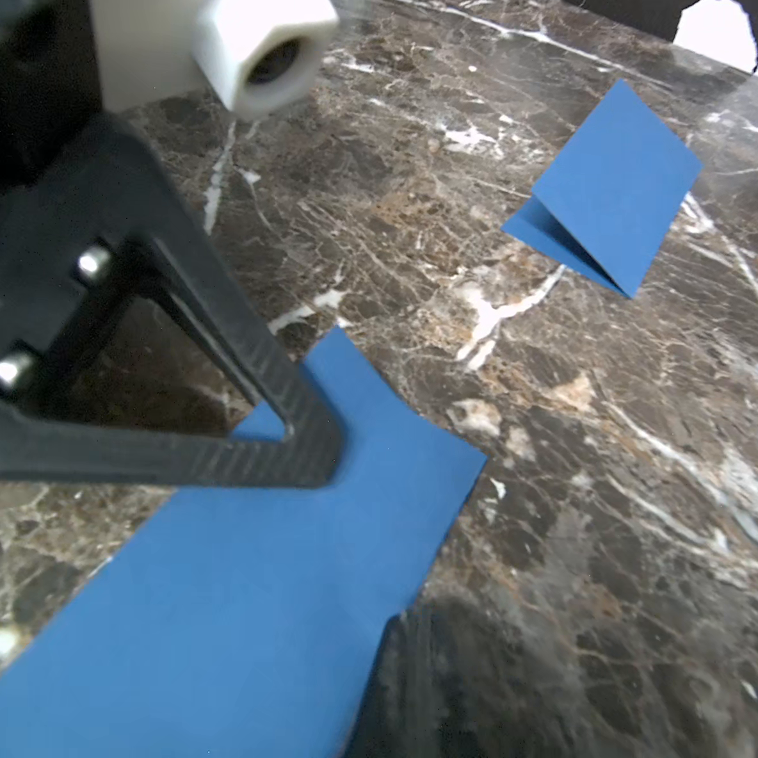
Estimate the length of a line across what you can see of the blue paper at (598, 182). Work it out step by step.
Actual size ≈ 6.1 cm
Opposite edges: (560, 153), (665, 234)
Apparent size = √((665 - 560)² + (234 - 153)²) = 133 px
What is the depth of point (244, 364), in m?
0.094
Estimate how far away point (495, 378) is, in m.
0.146
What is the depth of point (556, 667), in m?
0.102
